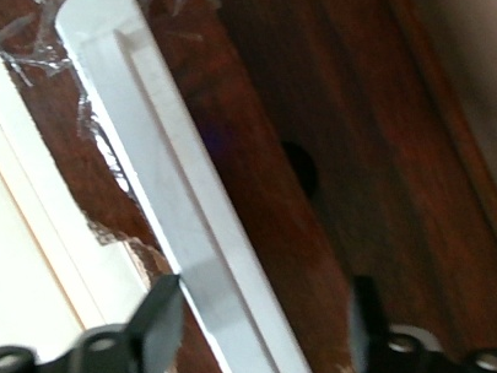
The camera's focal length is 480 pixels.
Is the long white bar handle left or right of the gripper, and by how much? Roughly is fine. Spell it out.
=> Left twenty-nine millimetres.
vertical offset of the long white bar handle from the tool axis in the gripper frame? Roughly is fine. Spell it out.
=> Up thirty-seven millimetres.
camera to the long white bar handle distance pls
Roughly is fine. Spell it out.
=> One hundred fifty millimetres.
